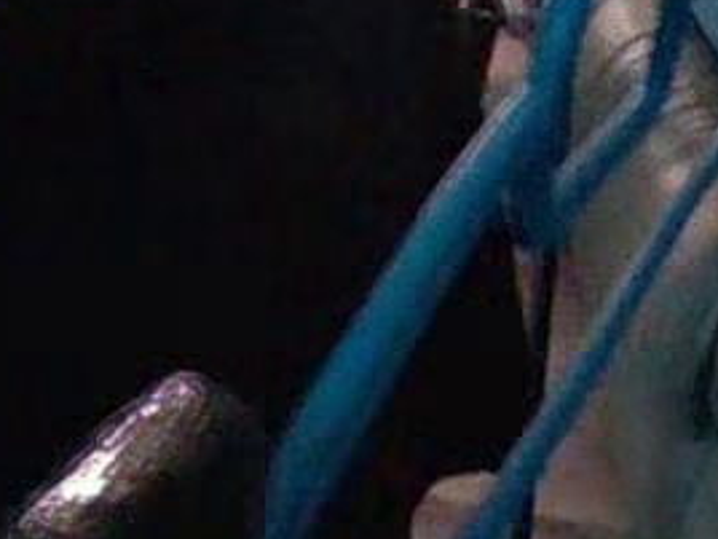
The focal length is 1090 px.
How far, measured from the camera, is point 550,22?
162 millimetres

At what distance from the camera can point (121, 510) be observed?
2.95 inches

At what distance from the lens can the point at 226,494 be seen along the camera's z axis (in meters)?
0.090

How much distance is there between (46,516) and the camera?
0.238 feet
